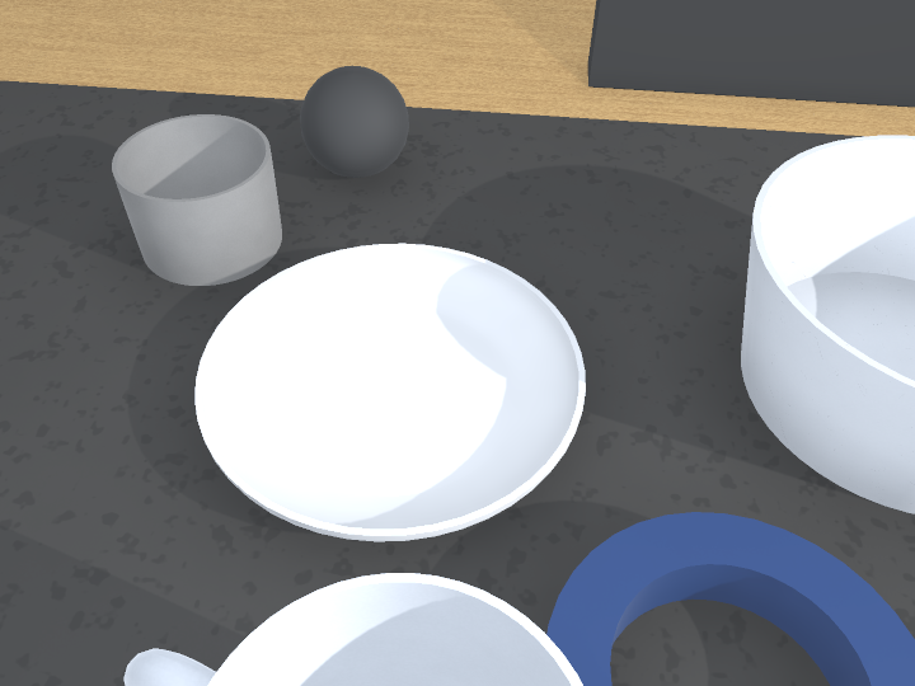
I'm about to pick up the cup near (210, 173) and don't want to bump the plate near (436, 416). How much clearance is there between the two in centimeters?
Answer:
2.6
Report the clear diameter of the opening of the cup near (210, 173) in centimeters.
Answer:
6.6
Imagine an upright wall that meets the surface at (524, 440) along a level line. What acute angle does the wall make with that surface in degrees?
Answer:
73
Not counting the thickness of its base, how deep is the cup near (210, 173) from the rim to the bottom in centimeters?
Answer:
4.7
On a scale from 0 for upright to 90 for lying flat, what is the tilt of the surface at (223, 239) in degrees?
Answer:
1
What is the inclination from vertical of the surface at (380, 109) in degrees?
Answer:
38
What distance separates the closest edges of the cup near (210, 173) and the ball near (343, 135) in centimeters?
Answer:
2.9
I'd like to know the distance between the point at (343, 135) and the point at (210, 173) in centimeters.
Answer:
7.2
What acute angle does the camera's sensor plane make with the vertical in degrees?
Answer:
46
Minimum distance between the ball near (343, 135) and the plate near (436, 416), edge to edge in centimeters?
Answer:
6.1
